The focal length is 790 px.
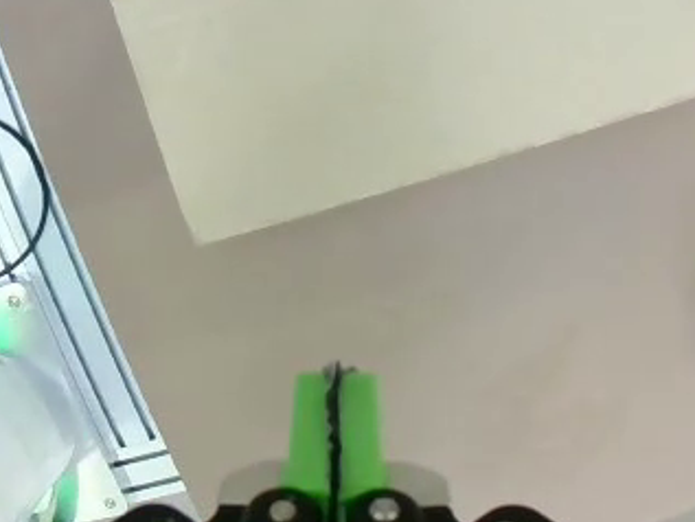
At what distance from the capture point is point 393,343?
49.1 centimetres

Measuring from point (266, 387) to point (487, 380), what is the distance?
0.470ft

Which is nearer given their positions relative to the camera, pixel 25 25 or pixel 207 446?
pixel 25 25

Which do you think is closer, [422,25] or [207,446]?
[422,25]

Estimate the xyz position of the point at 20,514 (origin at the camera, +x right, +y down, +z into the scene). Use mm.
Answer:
(-250, 201, 551)

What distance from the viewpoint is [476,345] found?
0.495 m

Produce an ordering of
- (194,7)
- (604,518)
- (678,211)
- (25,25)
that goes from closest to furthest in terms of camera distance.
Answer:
(194,7) < (25,25) < (678,211) < (604,518)

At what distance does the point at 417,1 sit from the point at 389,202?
15.7 centimetres

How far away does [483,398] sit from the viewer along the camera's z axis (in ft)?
1.663

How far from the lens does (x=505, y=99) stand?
1.109 feet

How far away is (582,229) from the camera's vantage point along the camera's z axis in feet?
1.557

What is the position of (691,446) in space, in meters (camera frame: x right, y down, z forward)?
(0.254, 0.138, 0.529)

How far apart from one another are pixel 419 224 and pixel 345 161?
134 millimetres

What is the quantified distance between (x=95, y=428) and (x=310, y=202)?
16.32 inches

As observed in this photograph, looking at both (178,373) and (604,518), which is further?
(604,518)

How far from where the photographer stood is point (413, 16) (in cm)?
32.9

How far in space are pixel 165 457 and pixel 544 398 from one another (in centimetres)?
34.7

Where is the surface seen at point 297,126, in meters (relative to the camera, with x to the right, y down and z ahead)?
(-0.022, -0.059, 0.340)

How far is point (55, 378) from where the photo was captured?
2.093 feet

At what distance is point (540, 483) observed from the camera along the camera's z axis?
0.531 m

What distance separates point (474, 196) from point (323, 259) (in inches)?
3.88

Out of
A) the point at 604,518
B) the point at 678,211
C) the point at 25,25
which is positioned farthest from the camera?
the point at 604,518

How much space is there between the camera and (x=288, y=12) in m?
0.328
